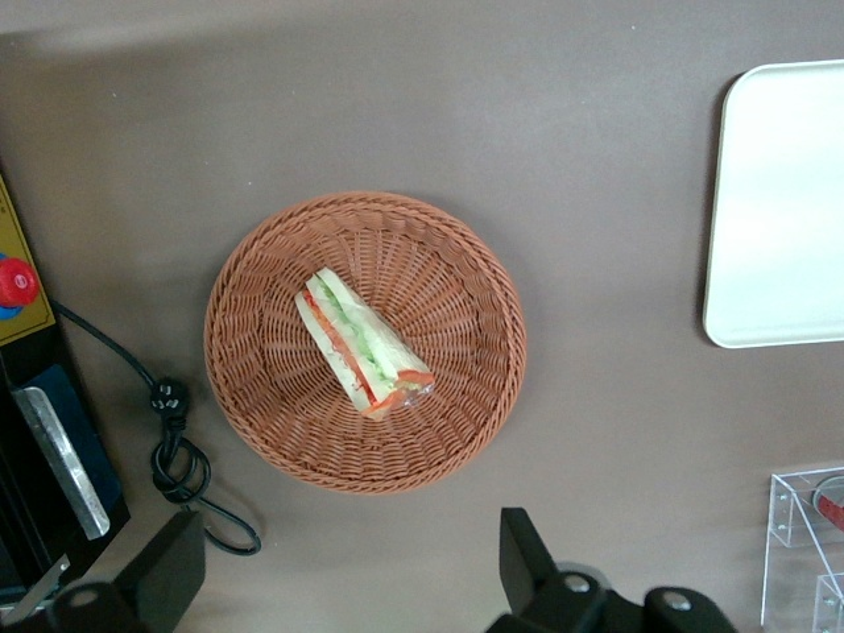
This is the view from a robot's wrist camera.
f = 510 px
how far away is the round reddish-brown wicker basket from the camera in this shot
about 20.1 inches
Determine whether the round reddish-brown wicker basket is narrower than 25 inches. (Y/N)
Y
